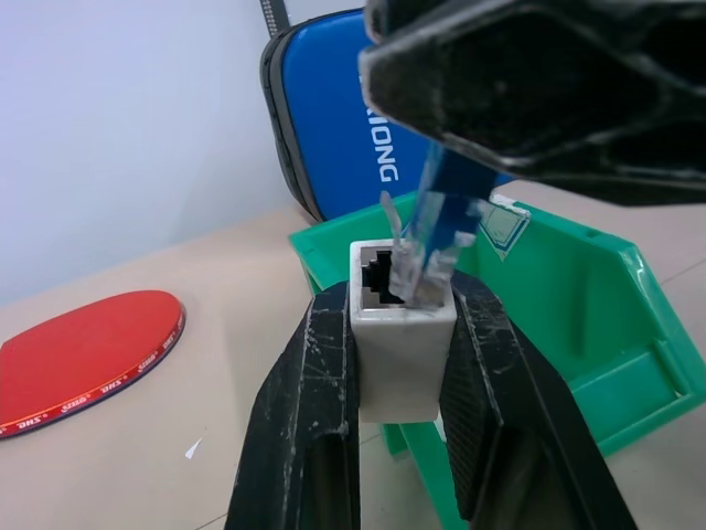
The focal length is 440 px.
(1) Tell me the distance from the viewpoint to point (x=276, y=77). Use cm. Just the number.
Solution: 37.5
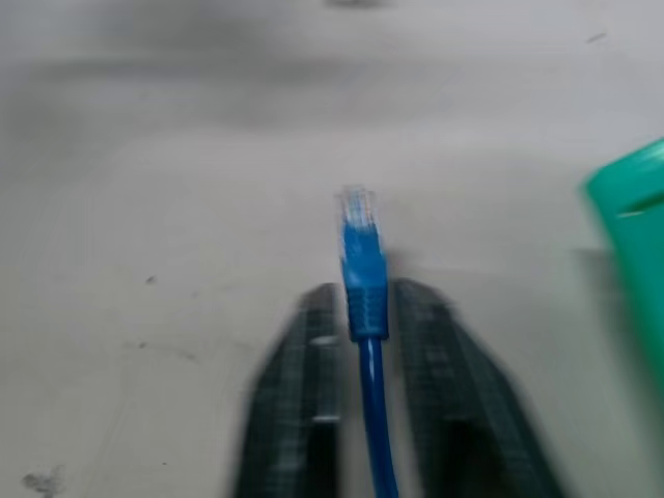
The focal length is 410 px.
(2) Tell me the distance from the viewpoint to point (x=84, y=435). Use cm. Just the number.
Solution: 9.7
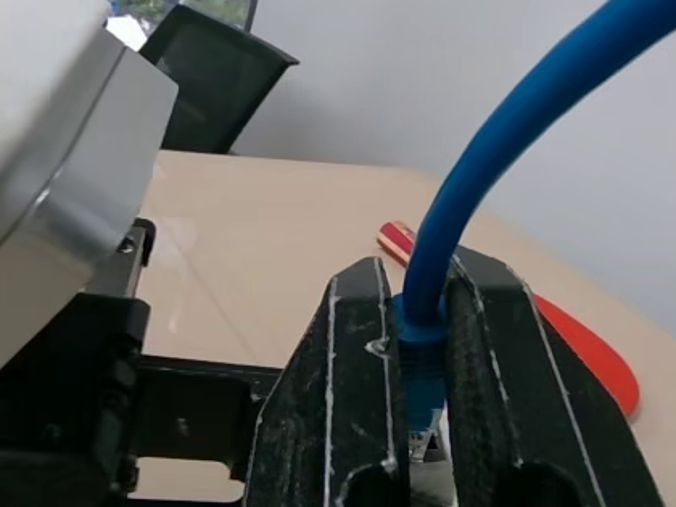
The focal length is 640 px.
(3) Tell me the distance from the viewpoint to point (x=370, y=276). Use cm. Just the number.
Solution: 8.4
